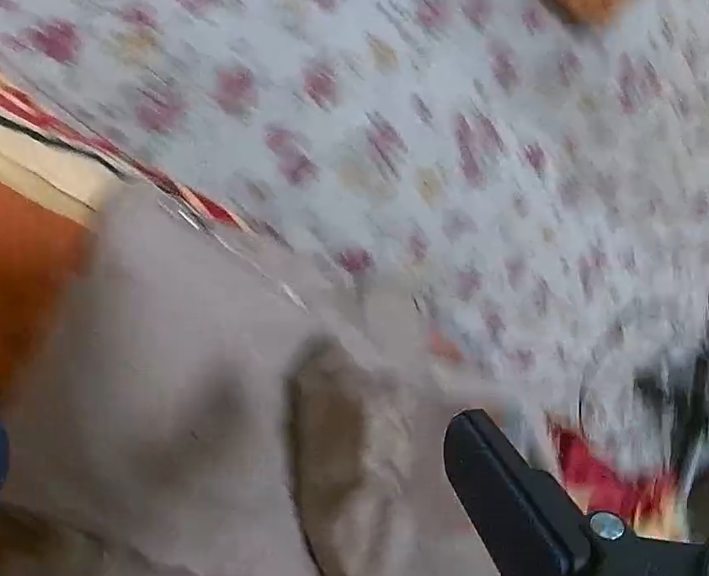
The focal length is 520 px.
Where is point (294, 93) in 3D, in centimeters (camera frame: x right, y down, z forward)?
(-3.5, -12.4, 31.3)

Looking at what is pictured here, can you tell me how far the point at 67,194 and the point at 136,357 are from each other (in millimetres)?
119

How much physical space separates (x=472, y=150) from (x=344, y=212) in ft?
0.420

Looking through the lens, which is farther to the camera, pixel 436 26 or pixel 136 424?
pixel 436 26

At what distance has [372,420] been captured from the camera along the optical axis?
0.215m

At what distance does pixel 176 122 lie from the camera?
0.289 metres

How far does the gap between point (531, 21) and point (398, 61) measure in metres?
0.142

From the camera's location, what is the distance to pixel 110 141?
0.279 metres

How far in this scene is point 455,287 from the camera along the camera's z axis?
444 millimetres

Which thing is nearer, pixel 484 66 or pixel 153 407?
pixel 153 407

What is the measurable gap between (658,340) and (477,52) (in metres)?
0.560

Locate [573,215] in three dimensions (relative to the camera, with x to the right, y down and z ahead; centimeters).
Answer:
(24.1, -7.3, 52.3)

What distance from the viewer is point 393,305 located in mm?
385

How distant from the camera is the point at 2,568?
4.55 inches

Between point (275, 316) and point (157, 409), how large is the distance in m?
0.101

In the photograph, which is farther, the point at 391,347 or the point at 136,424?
the point at 391,347

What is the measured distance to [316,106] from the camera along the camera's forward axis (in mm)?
324

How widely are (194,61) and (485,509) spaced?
280 millimetres

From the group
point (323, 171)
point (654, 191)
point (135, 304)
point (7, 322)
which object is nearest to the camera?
point (7, 322)

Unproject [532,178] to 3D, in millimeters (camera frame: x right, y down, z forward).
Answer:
(174, -100, 468)

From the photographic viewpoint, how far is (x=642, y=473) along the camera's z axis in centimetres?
62.4

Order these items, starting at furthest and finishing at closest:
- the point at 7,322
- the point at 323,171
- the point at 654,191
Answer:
the point at 654,191, the point at 323,171, the point at 7,322

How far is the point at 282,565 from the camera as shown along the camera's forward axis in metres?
0.183
